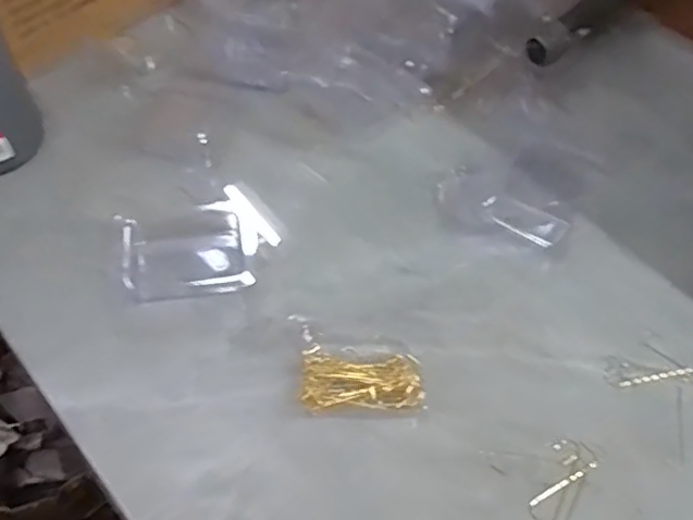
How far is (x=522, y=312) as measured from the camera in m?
0.453

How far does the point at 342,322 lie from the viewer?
0.439 metres

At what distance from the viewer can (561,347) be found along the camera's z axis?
1.434 feet

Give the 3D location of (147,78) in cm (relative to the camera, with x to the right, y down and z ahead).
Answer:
(-17.0, -15.1, 57.4)

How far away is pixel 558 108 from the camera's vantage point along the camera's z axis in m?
0.570

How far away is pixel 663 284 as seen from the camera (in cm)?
46.8

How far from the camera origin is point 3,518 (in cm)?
61.3

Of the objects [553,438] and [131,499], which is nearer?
[131,499]

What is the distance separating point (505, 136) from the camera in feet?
1.827

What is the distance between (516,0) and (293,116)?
213mm

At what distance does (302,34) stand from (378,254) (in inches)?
8.83

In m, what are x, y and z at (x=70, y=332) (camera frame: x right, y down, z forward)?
(-0.185, 0.048, 0.427)

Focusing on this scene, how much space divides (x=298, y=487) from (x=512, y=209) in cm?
26.1

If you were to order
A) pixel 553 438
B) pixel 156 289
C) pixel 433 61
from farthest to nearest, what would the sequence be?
pixel 433 61, pixel 156 289, pixel 553 438

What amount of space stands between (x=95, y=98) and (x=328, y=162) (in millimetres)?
203

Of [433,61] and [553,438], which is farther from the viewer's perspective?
[433,61]

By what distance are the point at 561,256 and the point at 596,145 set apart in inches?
4.77

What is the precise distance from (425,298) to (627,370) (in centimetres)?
13.4

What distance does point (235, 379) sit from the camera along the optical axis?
41.2 cm

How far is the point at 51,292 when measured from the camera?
0.447 meters

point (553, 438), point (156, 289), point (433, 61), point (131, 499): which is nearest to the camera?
point (131, 499)

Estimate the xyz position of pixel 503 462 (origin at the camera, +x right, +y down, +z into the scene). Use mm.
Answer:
(92, 121, 388)

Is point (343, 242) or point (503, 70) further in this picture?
point (503, 70)
